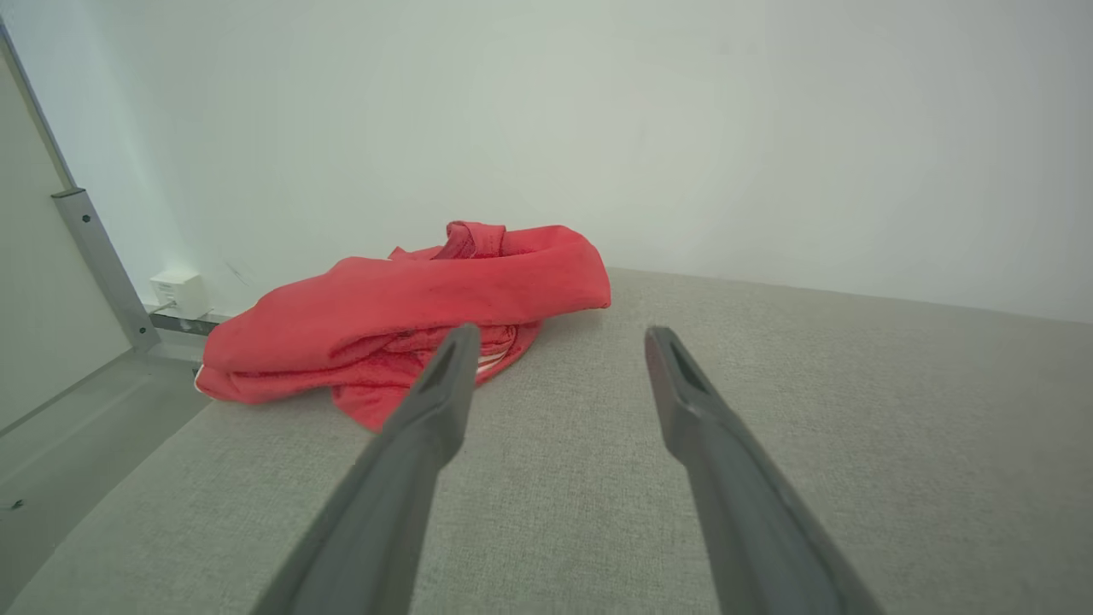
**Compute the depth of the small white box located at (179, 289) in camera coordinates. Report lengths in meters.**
Maybe 0.807 meters.

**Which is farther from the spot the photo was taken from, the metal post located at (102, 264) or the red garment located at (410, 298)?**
I'd go with the metal post.

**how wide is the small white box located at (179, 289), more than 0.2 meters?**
nope

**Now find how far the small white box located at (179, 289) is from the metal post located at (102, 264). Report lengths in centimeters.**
The distance is about 13.1 centimeters.

